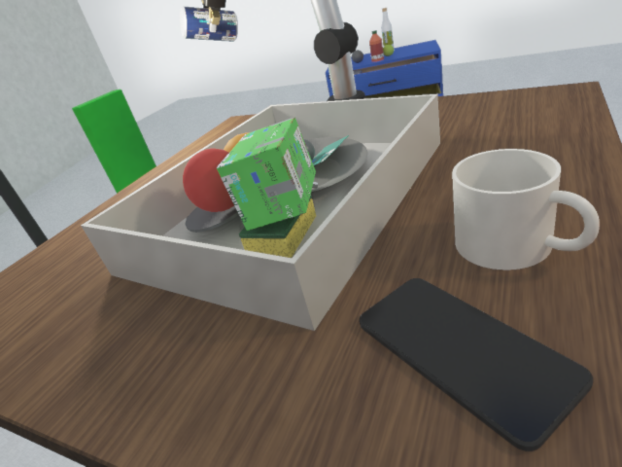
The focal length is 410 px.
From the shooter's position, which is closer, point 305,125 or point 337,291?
point 337,291

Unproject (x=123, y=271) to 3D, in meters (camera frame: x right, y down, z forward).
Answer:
(-0.223, 0.046, 0.493)

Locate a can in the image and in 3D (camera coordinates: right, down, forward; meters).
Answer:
[200, 24], at (-0.246, -0.464, 0.919)

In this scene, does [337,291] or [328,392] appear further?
[337,291]

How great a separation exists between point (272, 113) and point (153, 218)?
0.309 metres

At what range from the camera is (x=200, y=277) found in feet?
1.339

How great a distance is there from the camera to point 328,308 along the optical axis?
0.380m

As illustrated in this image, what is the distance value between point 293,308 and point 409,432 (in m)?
0.136

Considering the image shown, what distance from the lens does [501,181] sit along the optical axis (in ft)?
1.351

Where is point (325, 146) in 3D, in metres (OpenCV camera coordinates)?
(0.023, -0.144, 0.681)

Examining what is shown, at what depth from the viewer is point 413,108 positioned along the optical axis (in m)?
0.615

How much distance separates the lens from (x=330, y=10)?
744 millimetres

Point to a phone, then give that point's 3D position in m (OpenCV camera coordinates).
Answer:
[479,362], at (0.118, 0.090, 0.290)

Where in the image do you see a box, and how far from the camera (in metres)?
(269, 174), 0.412 metres

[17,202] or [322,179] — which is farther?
[17,202]

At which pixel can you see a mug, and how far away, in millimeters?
(515, 215), 340 millimeters

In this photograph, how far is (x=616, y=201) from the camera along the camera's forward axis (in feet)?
1.371

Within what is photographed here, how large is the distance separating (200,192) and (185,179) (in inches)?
1.07

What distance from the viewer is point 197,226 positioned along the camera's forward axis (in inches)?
20.99

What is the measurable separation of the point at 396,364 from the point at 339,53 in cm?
62.0

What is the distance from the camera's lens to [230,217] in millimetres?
518
